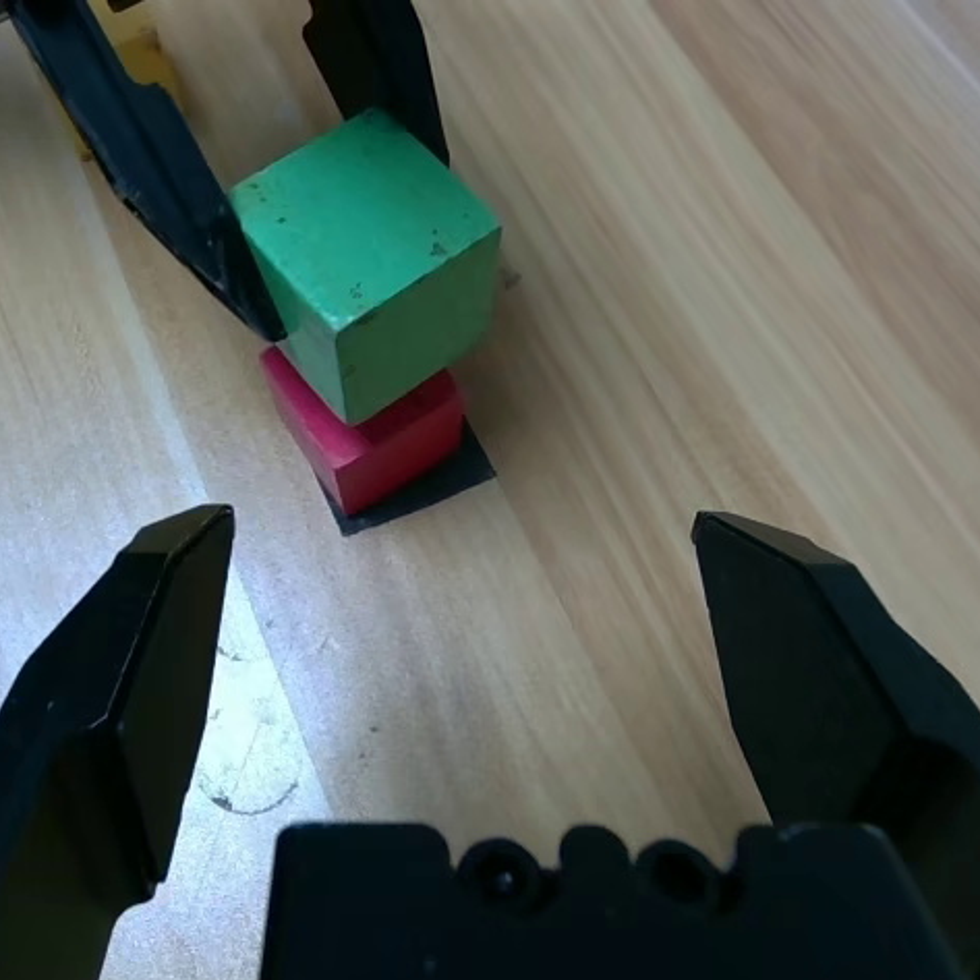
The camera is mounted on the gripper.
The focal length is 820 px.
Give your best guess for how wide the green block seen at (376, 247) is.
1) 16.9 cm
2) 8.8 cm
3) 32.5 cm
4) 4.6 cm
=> 4
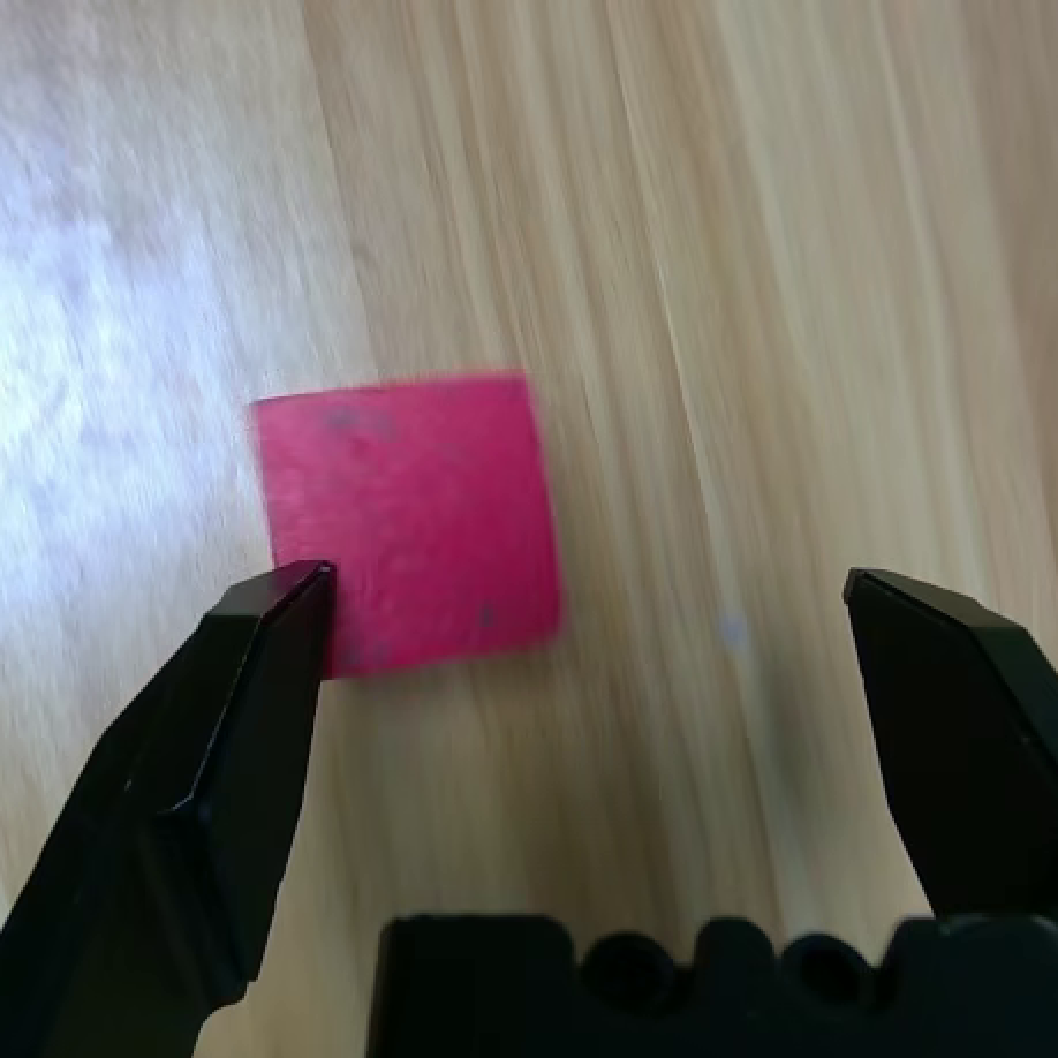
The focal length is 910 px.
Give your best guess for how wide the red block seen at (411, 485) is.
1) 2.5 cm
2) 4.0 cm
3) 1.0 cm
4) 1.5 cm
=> 2
